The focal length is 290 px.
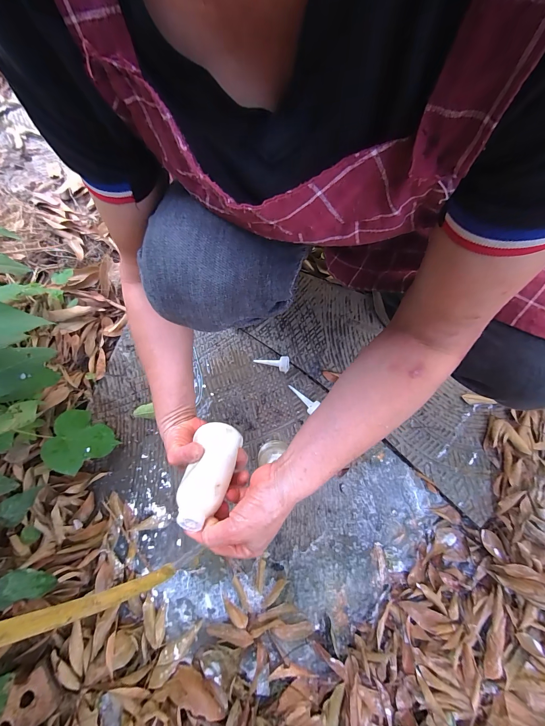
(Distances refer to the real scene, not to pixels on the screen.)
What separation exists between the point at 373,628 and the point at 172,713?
1.125 feet

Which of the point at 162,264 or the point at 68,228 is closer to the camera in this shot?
the point at 162,264

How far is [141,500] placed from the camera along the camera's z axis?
54.3cm

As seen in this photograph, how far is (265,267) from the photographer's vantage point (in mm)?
249

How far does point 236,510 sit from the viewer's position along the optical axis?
28.3 centimetres

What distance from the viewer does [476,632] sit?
501 millimetres

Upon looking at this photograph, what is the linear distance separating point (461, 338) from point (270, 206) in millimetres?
198

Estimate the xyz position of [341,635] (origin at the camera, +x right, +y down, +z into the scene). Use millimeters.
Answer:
(117, 465, 500)

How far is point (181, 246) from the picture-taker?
21.6 centimetres

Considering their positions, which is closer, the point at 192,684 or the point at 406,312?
the point at 406,312

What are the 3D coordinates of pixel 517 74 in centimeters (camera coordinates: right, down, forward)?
(8.3, -9.8, 10.0)

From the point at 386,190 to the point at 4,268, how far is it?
463mm

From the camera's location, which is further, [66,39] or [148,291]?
[148,291]

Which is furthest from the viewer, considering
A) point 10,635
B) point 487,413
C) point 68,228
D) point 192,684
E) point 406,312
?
point 68,228

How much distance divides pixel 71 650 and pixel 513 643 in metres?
0.714

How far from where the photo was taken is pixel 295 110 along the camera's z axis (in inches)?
6.50

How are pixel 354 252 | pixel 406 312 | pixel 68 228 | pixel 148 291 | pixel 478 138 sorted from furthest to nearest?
pixel 68 228
pixel 354 252
pixel 406 312
pixel 148 291
pixel 478 138

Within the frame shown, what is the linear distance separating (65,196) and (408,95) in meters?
0.804

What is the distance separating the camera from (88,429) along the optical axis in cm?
51.2

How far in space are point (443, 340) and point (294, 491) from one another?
0.191 m

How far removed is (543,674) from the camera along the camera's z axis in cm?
47.1

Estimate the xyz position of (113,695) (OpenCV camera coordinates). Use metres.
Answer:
(-0.251, 0.525, 0.463)

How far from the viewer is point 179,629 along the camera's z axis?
0.503 metres
